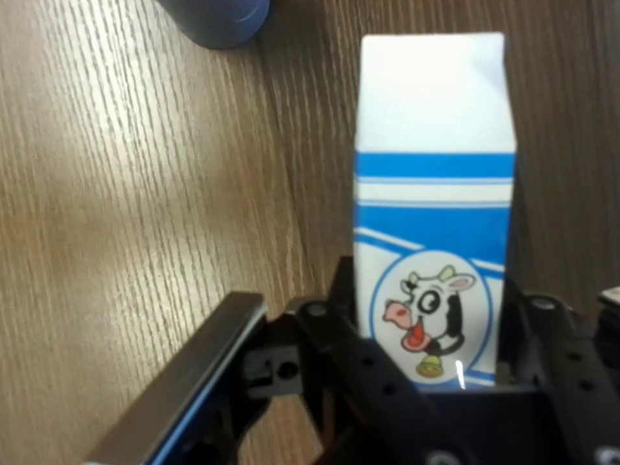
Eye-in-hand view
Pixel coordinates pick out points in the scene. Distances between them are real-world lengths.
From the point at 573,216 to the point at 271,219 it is 139 millimeters.
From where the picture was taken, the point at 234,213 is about 214 millimeters away.
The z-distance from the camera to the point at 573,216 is 213 millimeters.
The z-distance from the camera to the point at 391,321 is 130 millimeters.
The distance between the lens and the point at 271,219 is 214 millimeters.
